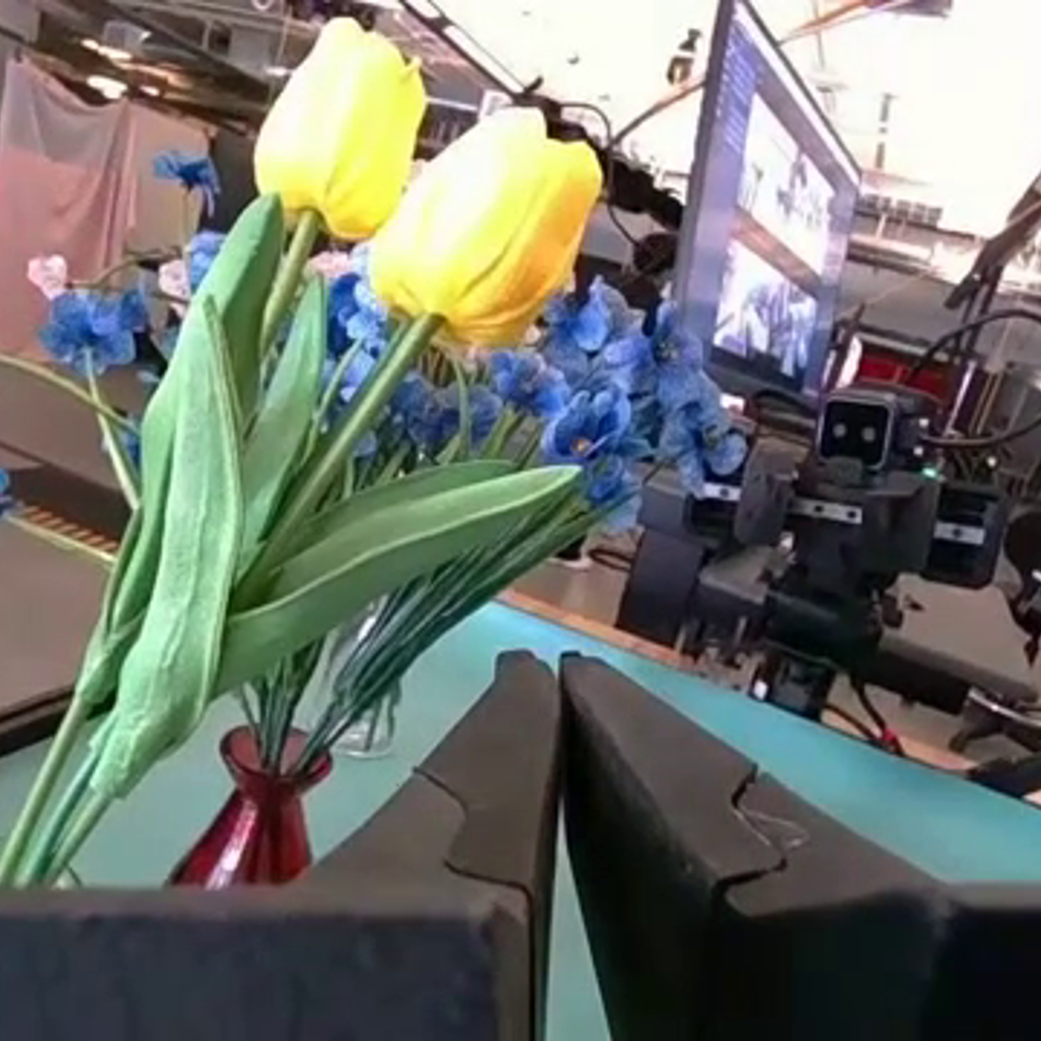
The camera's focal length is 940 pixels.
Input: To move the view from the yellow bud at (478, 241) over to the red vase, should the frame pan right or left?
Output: left
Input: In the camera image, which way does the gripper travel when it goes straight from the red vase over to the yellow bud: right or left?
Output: right
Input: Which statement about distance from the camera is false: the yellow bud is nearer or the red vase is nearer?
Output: the red vase is nearer
